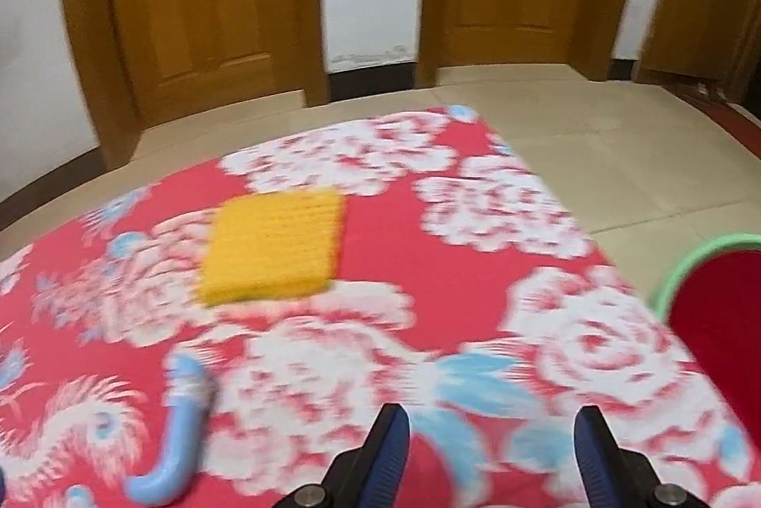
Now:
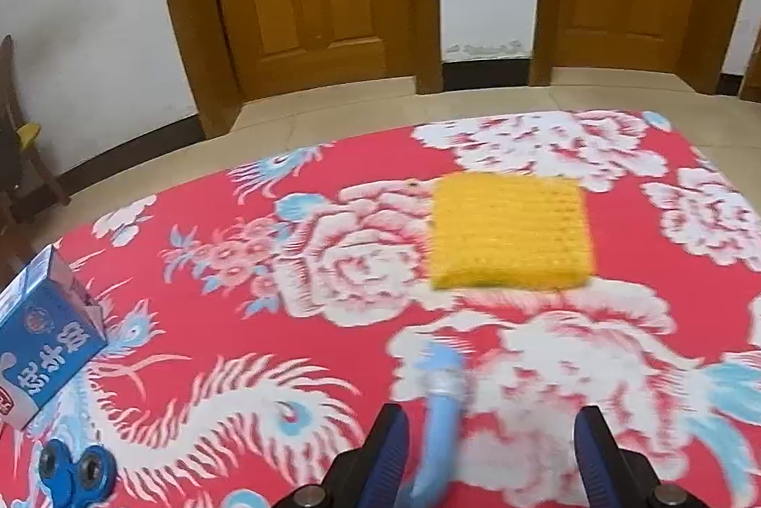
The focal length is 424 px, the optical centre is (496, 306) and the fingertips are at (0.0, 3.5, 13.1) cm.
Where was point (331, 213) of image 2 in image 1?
[145, 248]
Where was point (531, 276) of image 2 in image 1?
[275, 286]
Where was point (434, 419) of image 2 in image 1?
[175, 420]
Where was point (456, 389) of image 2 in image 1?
[194, 393]
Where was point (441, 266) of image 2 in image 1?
[206, 286]
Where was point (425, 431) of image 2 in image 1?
[167, 430]
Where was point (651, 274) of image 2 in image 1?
[398, 270]
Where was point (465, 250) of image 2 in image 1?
[224, 270]
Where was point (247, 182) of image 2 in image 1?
[93, 226]
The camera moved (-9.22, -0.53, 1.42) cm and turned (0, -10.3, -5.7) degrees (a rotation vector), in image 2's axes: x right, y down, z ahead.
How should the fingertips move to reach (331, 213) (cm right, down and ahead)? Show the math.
Same point in image 1: (145, 248)
Lens distortion: too large to triangulate
Depth ≈ 23.6 cm
Right of the camera ≈ -9.9 cm
Down from the camera ≈ -5.5 cm
Offset = (right, down, depth) − fingertips = (-9.9, -5.5, 23.6) − (0.0, 3.5, 13.1) = (-9.9, -9.0, 10.5) cm
Between the fingers? no
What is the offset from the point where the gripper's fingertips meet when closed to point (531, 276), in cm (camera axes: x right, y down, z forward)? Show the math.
Same point in image 1: (275, 286)
Lens distortion: too large to triangulate
Depth ≈ 20.0 cm
Right of the camera = (x − centre x) × depth ÷ focal length = (531 − 496) × 20.0 ÷ 424 = 1.7 cm
Down from the camera = (y − centre y) × depth ÷ focal length = (276 − 306) × 20.0 ÷ 424 = -1.4 cm
Offset = (right, down, depth) − fingertips = (1.7, -1.4, 20.0) − (0.0, 3.5, 13.1) = (1.7, -4.9, 6.9) cm
Between the fingers? no
